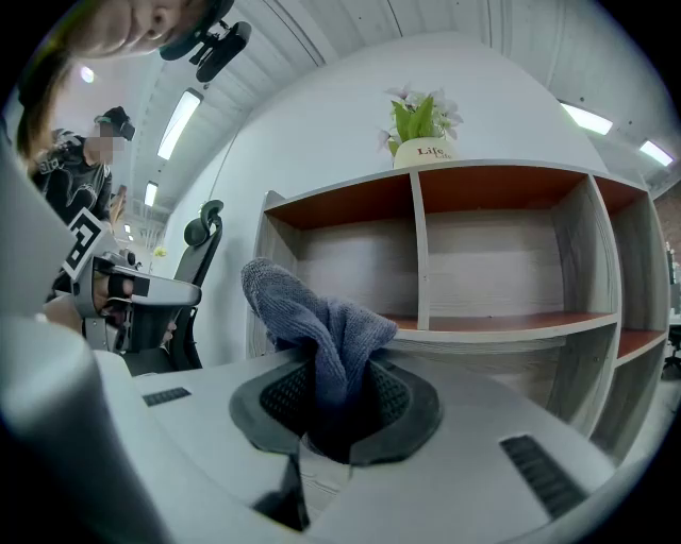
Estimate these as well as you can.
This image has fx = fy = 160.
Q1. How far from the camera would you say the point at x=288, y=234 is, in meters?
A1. Around 0.411 meters

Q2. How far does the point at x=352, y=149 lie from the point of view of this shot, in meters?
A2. Around 0.441 meters

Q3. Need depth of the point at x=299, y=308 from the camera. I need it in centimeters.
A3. Around 8.4 centimeters

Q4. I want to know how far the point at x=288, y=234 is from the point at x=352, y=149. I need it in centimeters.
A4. Around 33.3 centimeters

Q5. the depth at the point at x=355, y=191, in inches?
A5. Around 10.1 inches

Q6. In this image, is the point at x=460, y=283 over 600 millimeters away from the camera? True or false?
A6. False

